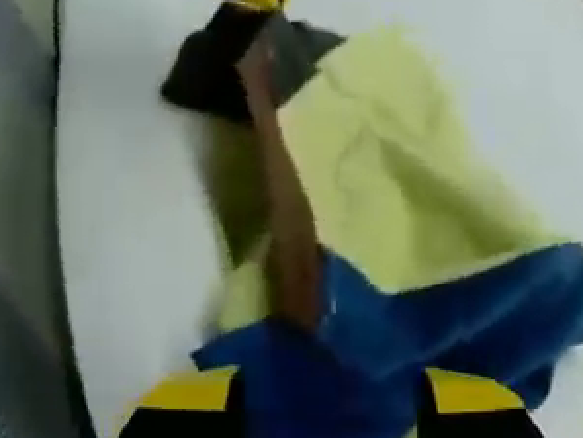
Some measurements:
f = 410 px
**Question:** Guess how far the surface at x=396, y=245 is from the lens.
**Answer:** 7.7 in

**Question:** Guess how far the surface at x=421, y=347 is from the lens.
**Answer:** 6.3 in

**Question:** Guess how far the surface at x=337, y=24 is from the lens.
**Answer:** 14.4 in

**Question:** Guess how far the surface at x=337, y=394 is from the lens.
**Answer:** 5.9 in

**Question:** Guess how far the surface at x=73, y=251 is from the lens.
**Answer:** 7.6 in

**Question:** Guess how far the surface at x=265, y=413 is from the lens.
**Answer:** 5.8 in

